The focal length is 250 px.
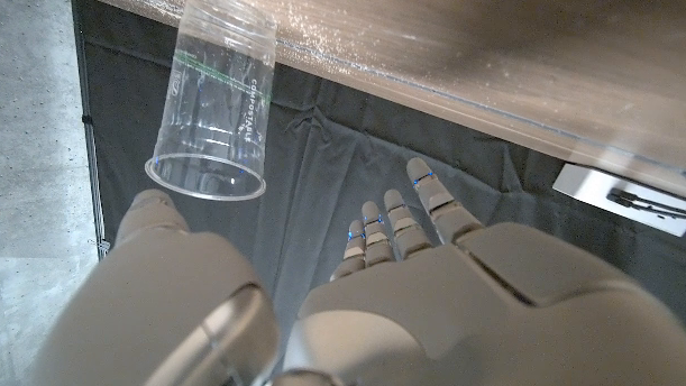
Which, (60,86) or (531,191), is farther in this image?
(60,86)

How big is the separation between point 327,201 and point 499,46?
1.620ft

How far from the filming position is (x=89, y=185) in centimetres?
92.8

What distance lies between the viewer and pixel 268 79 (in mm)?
193

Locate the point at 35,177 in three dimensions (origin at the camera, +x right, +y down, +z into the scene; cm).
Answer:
(-99.9, -4.4, 77.1)

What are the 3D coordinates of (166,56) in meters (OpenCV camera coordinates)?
(-0.468, -0.331, 0.653)

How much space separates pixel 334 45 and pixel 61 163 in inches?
45.10

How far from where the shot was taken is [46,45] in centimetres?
70.3

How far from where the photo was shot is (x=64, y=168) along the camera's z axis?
2.743 feet

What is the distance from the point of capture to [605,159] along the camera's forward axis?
0.951 feet

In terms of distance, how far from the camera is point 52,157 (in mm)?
794

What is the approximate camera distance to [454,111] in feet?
1.115

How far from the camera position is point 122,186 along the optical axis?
0.824m

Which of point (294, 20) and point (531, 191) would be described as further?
point (531, 191)

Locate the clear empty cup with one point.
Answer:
[212, 115]

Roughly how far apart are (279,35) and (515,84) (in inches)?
7.91

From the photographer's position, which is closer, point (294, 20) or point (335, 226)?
point (294, 20)

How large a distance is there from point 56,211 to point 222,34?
3.867ft
